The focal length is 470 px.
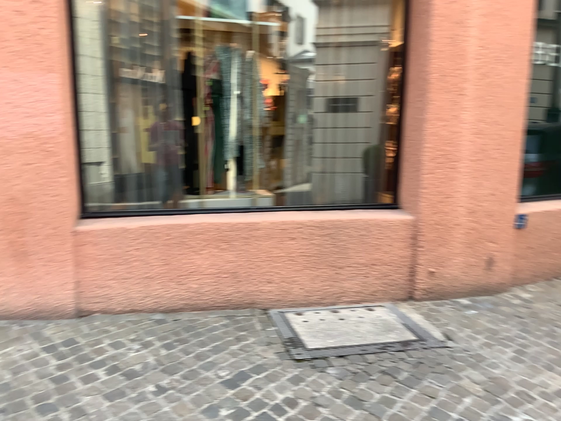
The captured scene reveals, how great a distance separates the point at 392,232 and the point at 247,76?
166cm

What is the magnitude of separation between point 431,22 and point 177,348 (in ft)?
8.86

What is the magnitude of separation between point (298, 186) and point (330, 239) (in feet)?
1.88

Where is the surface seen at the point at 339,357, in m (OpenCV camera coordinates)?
(0.36, 0.82, 2.61)

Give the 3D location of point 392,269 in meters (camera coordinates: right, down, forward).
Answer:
(0.87, 0.44, 3.47)

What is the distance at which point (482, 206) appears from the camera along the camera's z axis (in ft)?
11.6

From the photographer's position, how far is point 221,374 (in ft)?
7.81

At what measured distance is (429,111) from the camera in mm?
3293

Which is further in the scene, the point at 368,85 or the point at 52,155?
the point at 368,85

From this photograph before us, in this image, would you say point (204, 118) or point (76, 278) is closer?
point (76, 278)

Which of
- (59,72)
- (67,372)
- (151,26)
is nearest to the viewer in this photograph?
(67,372)

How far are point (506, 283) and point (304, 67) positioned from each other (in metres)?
2.38

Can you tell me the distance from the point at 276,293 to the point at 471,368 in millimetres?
1328

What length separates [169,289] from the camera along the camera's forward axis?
3.12 metres

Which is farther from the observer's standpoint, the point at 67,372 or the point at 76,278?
the point at 76,278

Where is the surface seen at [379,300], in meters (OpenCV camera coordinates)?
(0.77, 0.67, 3.47)

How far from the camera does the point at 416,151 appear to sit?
11.1 feet

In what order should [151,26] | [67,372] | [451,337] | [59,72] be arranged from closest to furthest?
[67,372] → [59,72] → [451,337] → [151,26]

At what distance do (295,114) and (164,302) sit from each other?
5.57 ft

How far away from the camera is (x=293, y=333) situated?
2.88 metres

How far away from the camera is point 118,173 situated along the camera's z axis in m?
3.38

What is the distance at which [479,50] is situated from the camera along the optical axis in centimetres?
331

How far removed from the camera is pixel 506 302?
3531 mm
